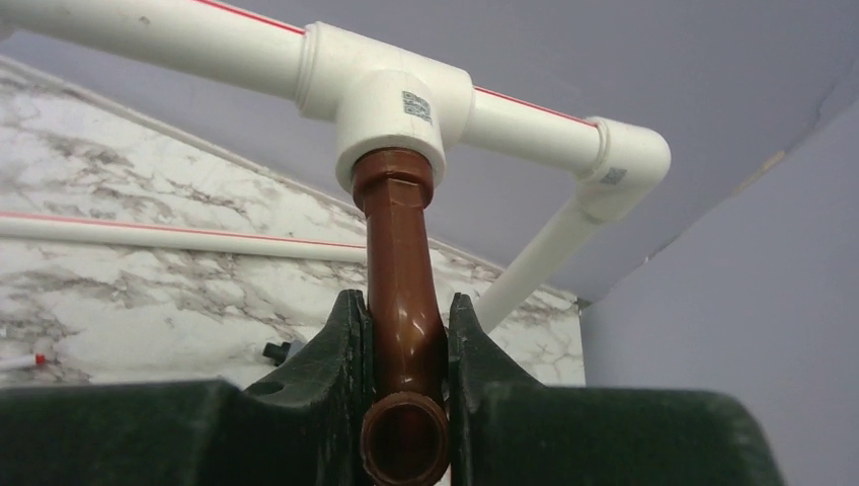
> What distance separates the copper-brown faucet from the camera in inches?
1.9
